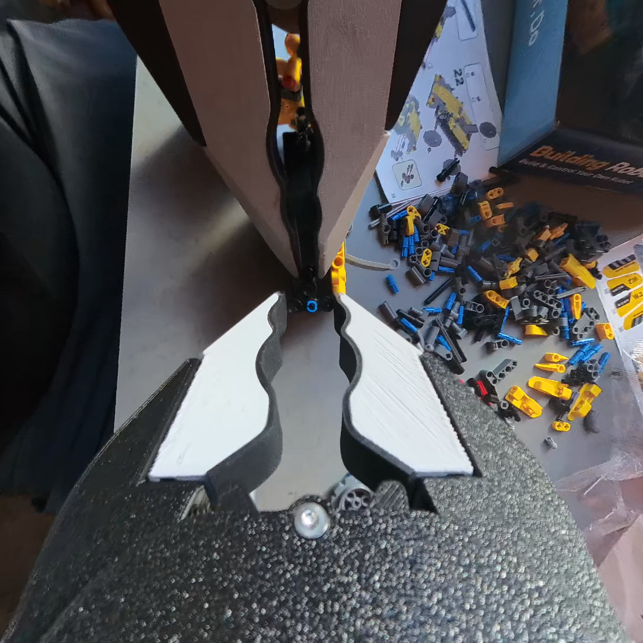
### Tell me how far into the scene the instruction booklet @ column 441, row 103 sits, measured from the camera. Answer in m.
I'd say 0.260m.

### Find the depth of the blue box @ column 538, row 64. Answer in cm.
Its depth is about 23.7cm.

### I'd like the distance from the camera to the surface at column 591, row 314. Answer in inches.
Estimated at 11.0in.

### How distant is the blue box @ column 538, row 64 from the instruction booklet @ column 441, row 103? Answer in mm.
About 69mm, straight-line.

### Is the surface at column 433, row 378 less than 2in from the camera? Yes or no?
No.

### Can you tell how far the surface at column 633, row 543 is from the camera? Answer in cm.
25.2cm, roughly.

